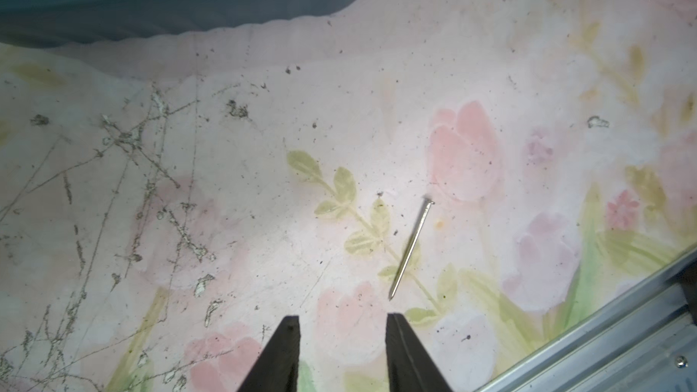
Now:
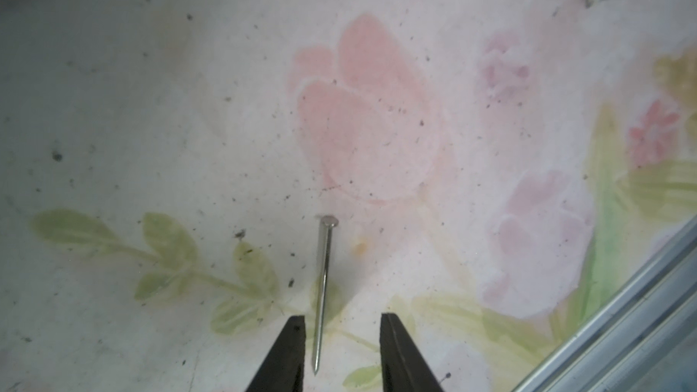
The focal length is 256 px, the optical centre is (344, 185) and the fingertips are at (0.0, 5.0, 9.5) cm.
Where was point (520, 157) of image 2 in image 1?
[540, 199]
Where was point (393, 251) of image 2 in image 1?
[456, 233]
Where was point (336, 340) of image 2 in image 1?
[408, 281]
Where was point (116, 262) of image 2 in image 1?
[314, 188]
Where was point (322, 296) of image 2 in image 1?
[411, 248]
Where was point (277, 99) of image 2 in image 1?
[422, 129]
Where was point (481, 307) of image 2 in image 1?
[500, 292]
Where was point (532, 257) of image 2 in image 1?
[537, 267]
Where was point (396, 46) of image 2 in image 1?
[487, 120]
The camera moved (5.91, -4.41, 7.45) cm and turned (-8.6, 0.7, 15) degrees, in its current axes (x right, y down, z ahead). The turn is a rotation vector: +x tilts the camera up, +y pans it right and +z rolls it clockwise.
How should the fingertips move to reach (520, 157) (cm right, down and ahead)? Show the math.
Same point in image 1: (540, 199)
Lens distortion: small, but non-square pixels can throw off triangulation
Estimated depth ≈ 11.1 cm
Right of the camera = (x - centre x) * depth / focal length = (520 - 344) * 11.1 / 256 = 7.6 cm
Down from the camera = (y - centre y) * depth / focal length = (157 - 185) * 11.1 / 256 = -1.2 cm
Offset = (right, down, depth) - fingertips = (7.6, -1.2, 11.1) - (0.0, 5.0, 9.5) = (7.6, -6.2, 1.6) cm
If I closed now, would that point be between the fingertips? no
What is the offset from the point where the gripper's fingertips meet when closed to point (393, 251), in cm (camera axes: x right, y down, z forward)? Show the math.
Same point in image 1: (456, 233)
Lens distortion: small
Corrected for the turn = (456, 233) rotated by (8.6, -0.7, -15) degrees = (455, 165)
Shift in y = 165 - 251 = -86 px
Pixels from centre = 165 - 185 = -20 px
Depth = (focal length * move down - pixels from centre * move ahead) / shift = (256 * (-4.41) - (-20) * 7.45) / (-86) = (-1128.96 - (-149)) / (-86) = -979.96 / (-86) = 11.4 cm
Right of the camera ≈ 2.2 cm
Down from the camera ≈ 2.7 cm
Offset = (right, down, depth) - fingertips = (2.2, 2.7, 11.4) - (0.0, 5.0, 9.5) = (2.2, -2.3, 1.9) cm
If I closed now, would that point be between the fingertips? no
